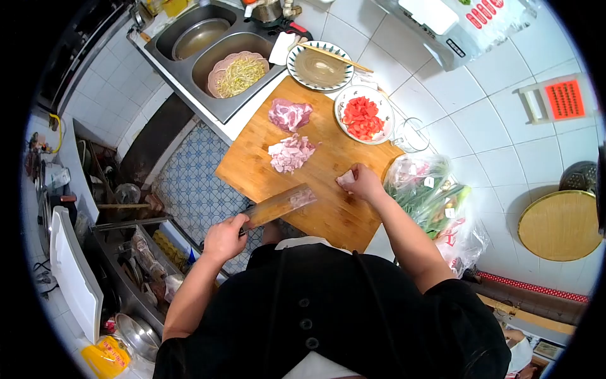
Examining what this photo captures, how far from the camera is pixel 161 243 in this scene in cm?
97.0

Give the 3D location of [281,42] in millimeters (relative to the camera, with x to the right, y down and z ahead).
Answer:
(-118, -491, 510)

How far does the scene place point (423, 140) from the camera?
23.69 inches

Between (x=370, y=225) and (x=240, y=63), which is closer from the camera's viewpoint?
(x=370, y=225)

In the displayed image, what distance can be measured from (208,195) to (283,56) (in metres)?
1.037

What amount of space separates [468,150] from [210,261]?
2.450 ft

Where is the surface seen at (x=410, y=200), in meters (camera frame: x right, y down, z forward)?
(0.267, 0.030, 0.510)

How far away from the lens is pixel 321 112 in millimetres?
531

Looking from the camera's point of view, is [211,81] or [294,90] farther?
[211,81]

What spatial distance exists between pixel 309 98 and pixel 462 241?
2.251 feet

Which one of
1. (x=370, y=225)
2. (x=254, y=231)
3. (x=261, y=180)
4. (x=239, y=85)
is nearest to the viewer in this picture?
(x=261, y=180)

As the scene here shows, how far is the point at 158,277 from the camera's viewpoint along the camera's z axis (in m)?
0.656

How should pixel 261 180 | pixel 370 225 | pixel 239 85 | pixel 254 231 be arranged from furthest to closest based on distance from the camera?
pixel 254 231
pixel 239 85
pixel 370 225
pixel 261 180

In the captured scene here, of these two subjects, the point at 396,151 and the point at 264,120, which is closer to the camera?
the point at 264,120

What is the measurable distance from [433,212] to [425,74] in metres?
0.435

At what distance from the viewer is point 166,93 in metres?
1.034

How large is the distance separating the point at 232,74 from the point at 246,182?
0.452 metres

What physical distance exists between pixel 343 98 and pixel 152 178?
1419 millimetres

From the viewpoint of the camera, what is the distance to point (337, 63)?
50.9cm

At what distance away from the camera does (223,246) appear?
35.6 cm

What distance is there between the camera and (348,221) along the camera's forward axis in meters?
0.533

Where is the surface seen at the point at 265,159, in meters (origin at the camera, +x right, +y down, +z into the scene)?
(-0.134, -0.079, 0.497)

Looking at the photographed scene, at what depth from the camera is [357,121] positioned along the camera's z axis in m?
0.522
